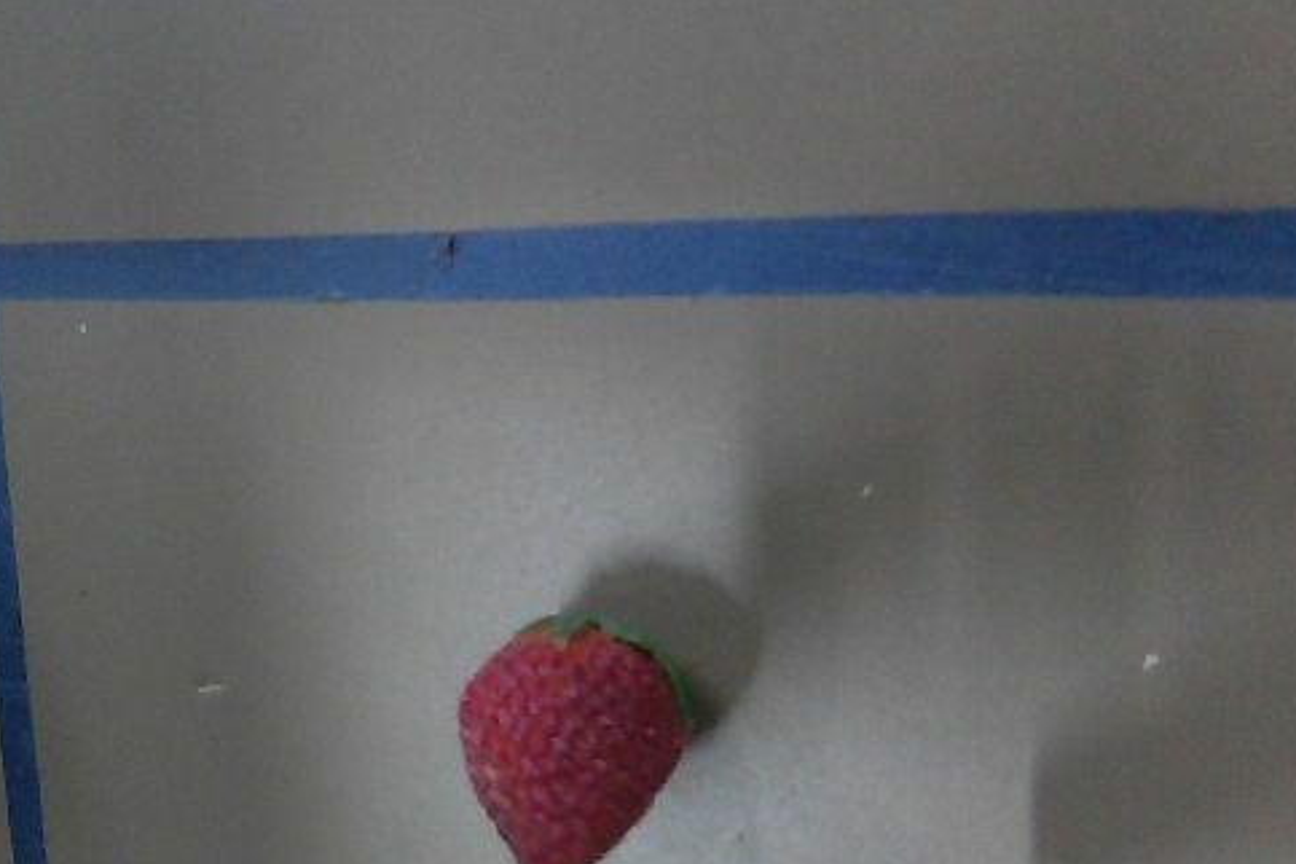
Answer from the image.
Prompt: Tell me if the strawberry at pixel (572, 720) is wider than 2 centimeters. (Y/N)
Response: Y

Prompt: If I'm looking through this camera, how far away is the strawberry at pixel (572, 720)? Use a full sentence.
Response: The camera is separated from the strawberry at pixel (572, 720) by 17 centimeters.

